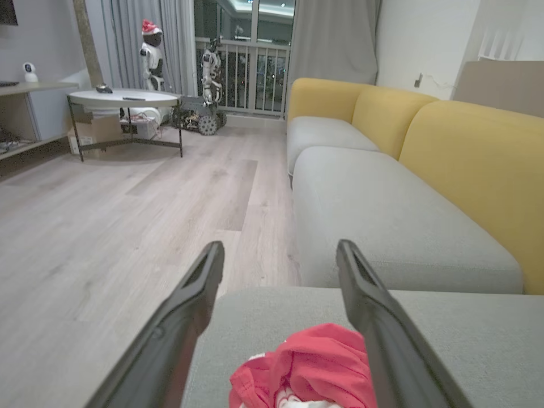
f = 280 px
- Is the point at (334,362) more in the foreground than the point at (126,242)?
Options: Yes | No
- Yes
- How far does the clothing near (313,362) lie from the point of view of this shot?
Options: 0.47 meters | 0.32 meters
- 0.32 meters
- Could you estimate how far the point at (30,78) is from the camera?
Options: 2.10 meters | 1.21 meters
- 2.10 meters
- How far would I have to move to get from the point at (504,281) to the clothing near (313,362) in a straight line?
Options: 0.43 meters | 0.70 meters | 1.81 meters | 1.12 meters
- 0.70 meters
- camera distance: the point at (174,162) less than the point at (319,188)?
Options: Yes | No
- No
